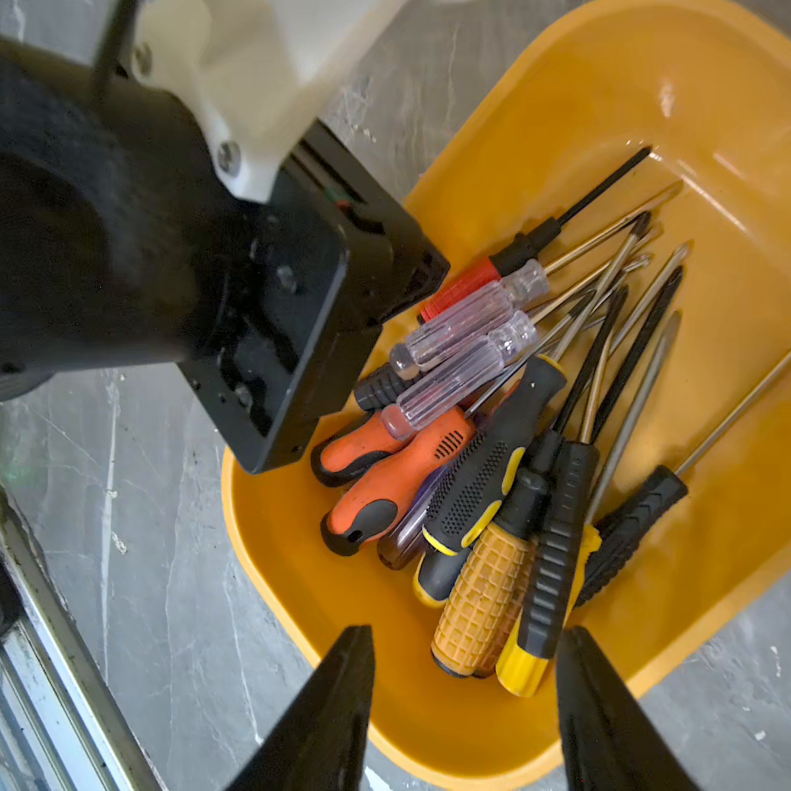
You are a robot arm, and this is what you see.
hand lined up w/ the screwdrivers @ <502, 471> to within 5 cm? Return a boolean. -> True
